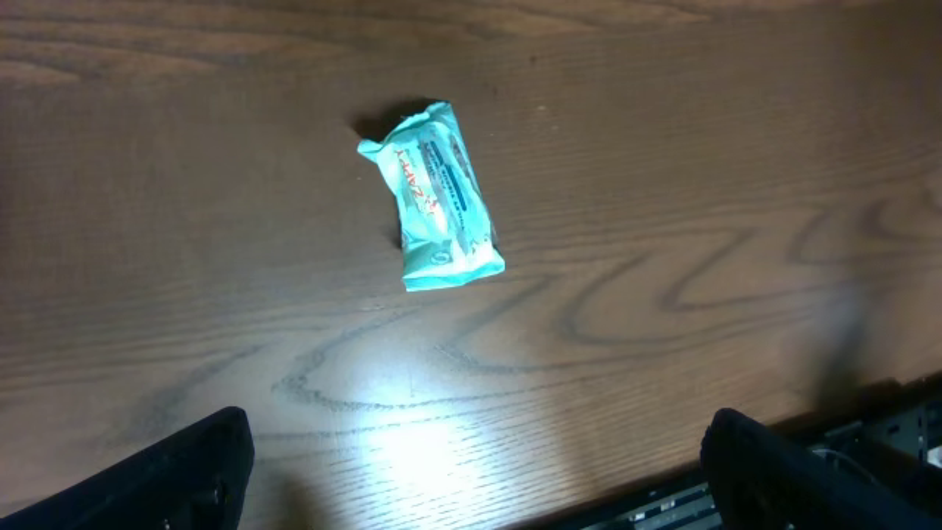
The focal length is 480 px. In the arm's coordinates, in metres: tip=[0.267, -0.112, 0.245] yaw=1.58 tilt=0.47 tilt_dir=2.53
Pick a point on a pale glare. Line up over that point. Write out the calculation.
Pale glare: at (390, 429)
Where the gripper would land: (371, 284)
Error right in the image ≈ 0.013 m
Error up in the image ≈ -0.110 m
Image right, in the arm's axes = (cos(yaw), sin(yaw)) = (cos(1.58), sin(1.58)) = (-0.009, 1.000)
Image up, in the arm's axes = (-sin(yaw), cos(yaw)) = (-1.000, -0.009)
Move = error right * image right + error up * image up = 0.013 * (-0.009, 1.000) + (-0.110) * (-1.000, -0.009) = (0.110, 0.014) m
New position = tip + move = (0.267, -0.112) + (0.110, 0.014) = (0.377, -0.098) m
Distance to move = sqrt(0.110^2 + 0.014^2) = 0.111 m
Already lined up (within 0.02 m)? 0.111 >= 0.02, so no
